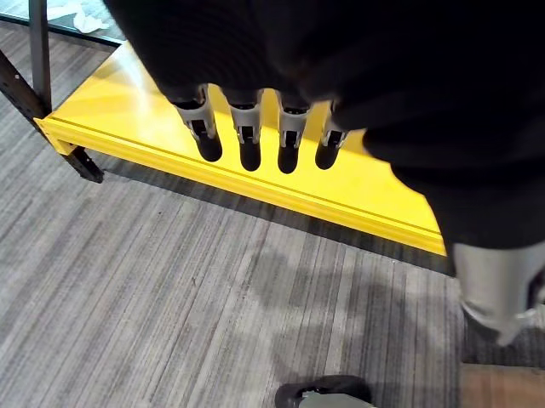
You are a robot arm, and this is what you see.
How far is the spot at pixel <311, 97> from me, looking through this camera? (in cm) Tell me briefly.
Around 7.6 centimetres.
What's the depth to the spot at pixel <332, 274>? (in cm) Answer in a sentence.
It's roughly 60.9 centimetres from the lens.
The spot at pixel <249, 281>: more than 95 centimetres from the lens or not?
no
